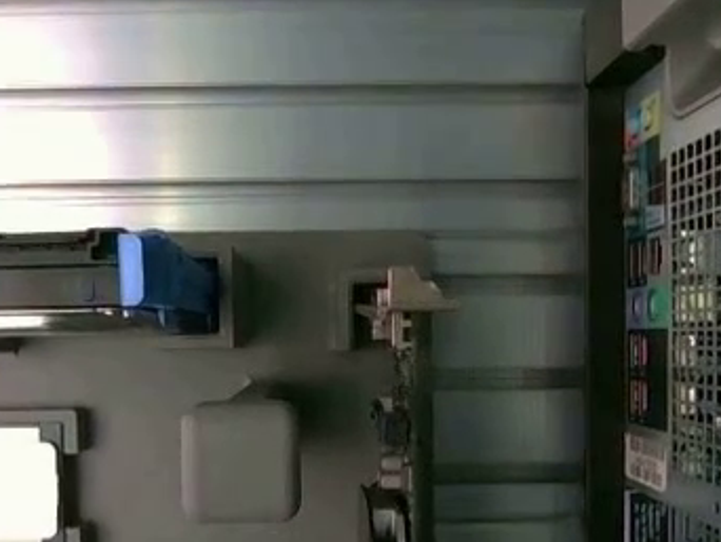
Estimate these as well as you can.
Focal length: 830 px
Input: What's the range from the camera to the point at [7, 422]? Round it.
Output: 0.32 m
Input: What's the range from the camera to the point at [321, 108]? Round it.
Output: 0.35 m
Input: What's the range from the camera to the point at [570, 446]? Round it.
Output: 0.35 m
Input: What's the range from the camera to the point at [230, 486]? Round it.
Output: 0.20 m
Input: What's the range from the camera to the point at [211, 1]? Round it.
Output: 0.36 m
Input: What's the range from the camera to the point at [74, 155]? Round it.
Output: 0.35 m
